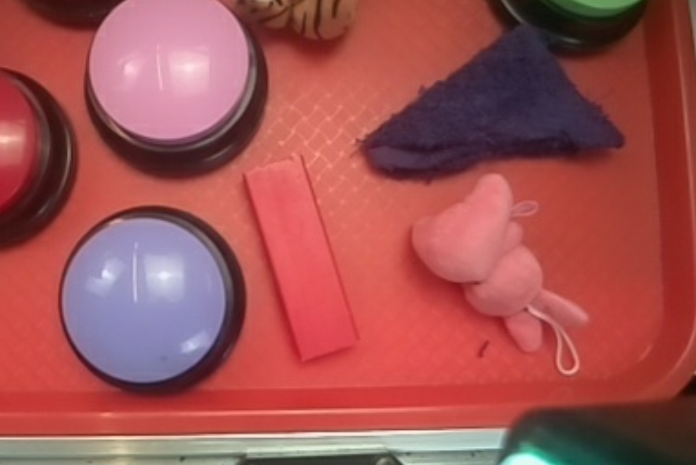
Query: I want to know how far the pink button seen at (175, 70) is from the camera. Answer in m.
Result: That's 0.258 m.
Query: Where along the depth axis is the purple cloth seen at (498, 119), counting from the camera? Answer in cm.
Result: Its depth is about 27.3 cm.
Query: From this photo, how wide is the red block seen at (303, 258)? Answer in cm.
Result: Looks like 2.9 cm.
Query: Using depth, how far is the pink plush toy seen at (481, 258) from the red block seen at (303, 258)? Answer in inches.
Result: It comes to 3.1 in.
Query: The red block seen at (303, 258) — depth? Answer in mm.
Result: About 278 mm.
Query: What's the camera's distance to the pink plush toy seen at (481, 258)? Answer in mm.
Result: 248 mm.
